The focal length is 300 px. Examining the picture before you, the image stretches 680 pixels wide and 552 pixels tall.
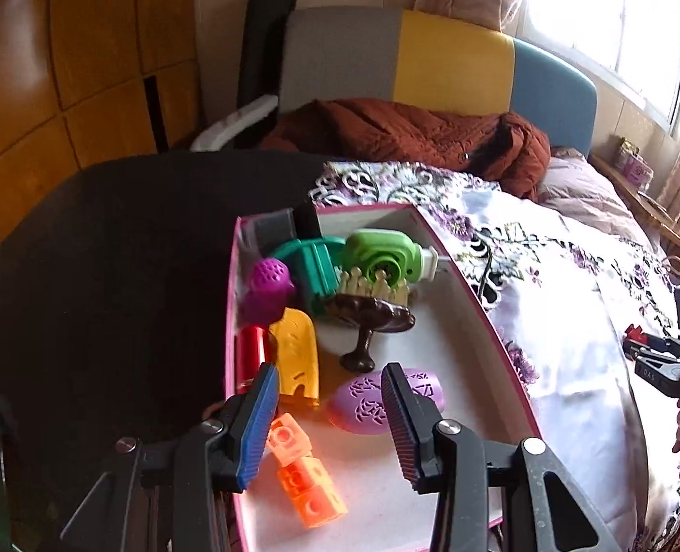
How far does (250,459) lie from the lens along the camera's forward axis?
0.225 feet

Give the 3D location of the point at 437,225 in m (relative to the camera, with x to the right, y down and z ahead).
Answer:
(0.117, -0.060, 0.339)

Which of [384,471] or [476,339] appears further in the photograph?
[476,339]

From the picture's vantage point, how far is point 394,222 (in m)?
0.32

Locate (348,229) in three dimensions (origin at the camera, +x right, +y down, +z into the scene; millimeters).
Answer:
(10, -50, 315)

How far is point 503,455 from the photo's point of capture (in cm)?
6.5

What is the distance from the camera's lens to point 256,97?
36.64 inches

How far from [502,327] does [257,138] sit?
0.92 m

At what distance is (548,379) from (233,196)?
16.44 inches

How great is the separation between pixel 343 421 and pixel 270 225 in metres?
0.17

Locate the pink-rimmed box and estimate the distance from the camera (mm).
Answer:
[476,311], 220 mm

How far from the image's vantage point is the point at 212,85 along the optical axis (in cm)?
109.6

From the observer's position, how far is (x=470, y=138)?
625 mm

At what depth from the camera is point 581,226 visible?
40.9cm

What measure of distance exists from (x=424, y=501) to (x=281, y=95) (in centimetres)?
107.5

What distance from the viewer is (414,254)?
234mm

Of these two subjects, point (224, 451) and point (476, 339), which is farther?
point (476, 339)

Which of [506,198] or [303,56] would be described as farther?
[303,56]

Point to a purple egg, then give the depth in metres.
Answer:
[370,403], 0.162 metres

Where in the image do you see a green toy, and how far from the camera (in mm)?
(377, 255), 225 mm

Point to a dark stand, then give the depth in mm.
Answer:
(368, 325), 187 mm
